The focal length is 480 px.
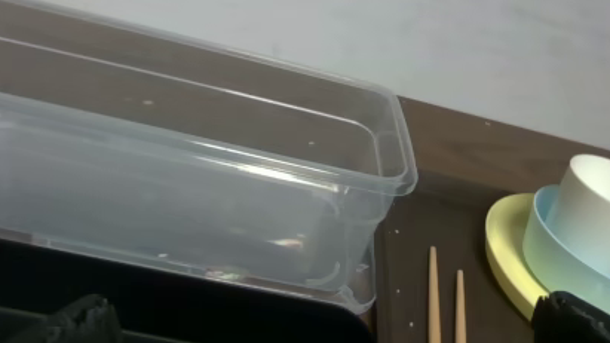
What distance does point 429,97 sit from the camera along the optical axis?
24.14 inches

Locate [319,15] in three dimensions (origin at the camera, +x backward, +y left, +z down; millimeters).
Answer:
(-570, -18, -187)

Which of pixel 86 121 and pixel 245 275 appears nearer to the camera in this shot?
pixel 86 121

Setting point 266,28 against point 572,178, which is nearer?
point 572,178

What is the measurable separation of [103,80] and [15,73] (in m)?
0.064

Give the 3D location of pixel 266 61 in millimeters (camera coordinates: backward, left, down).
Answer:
(-358, 28, -82)

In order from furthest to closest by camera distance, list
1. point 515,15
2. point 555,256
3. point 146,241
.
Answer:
point 515,15, point 555,256, point 146,241

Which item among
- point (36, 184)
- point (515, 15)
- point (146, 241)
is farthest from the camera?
point (515, 15)

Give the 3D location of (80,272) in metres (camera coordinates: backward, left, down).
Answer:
(-0.252, 0.114, 0.051)

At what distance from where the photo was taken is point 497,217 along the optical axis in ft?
1.327

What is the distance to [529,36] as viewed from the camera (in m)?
0.560

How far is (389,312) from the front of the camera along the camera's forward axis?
0.312m

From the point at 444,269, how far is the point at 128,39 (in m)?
0.288

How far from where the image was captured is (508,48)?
1.870 feet

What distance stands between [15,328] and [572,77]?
615 millimetres

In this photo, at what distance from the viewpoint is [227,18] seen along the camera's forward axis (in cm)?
58.2

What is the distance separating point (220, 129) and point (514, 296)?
0.840 ft

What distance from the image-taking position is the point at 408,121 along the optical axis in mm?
562

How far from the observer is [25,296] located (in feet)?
0.846

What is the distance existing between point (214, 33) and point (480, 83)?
1.112ft

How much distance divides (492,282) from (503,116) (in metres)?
0.327

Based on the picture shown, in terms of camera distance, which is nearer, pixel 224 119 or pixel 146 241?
pixel 146 241

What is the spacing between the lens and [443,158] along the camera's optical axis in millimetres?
506
